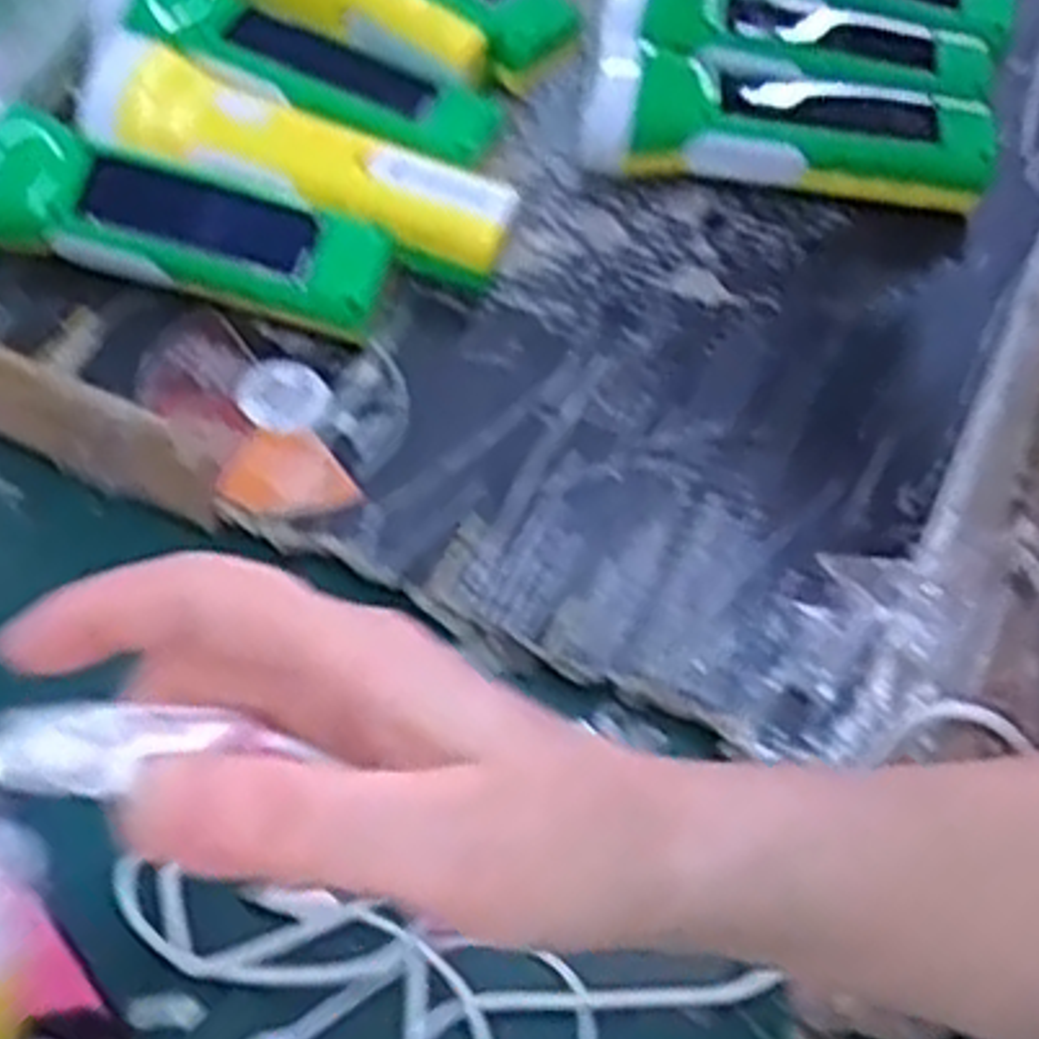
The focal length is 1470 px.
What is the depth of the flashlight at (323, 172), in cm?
57.2
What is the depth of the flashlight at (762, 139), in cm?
59.7
